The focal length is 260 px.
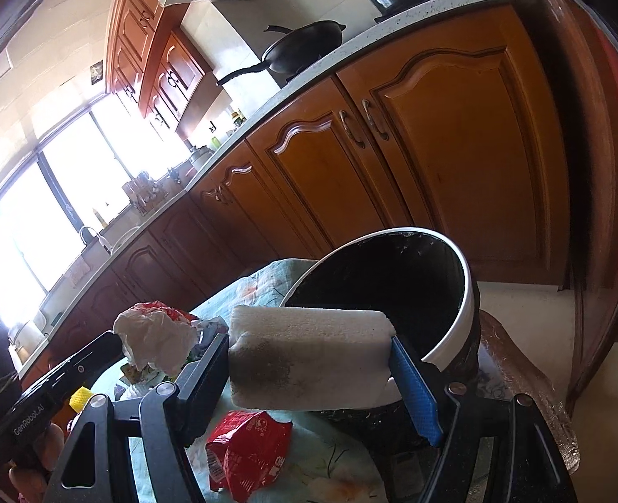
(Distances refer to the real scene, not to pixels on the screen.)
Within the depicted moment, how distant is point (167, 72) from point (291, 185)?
1.272m

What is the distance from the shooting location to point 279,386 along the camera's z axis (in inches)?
4.02

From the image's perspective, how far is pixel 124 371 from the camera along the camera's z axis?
0.263 meters

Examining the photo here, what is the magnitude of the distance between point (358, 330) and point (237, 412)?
14.3 centimetres

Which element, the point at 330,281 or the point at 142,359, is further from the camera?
the point at 330,281

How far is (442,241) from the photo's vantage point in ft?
0.734

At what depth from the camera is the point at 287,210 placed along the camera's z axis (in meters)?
1.016

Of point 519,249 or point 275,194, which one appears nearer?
point 519,249

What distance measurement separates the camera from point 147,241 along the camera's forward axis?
4.499 feet

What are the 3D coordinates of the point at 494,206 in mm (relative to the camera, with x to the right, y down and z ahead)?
(436, -115, 486)

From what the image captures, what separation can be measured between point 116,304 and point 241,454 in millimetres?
1586

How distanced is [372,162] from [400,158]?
0.268 feet

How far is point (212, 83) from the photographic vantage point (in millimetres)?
1227

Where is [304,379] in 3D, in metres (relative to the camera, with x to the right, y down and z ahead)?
(-0.002, 0.056, 0.103)

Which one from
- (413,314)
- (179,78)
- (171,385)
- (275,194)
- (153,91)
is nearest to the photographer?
(171,385)

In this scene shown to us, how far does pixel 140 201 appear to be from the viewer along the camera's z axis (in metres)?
1.608

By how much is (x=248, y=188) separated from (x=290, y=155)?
1.133ft

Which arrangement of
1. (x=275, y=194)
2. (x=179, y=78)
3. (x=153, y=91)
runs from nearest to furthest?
(x=275, y=194) < (x=179, y=78) < (x=153, y=91)

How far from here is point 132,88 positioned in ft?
4.241

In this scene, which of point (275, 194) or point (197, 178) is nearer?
point (275, 194)

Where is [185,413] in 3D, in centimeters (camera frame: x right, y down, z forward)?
(-3.9, 4.9, 6.1)

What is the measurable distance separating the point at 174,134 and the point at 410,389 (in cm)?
225.3

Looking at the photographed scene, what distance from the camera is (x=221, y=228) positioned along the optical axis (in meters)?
1.579
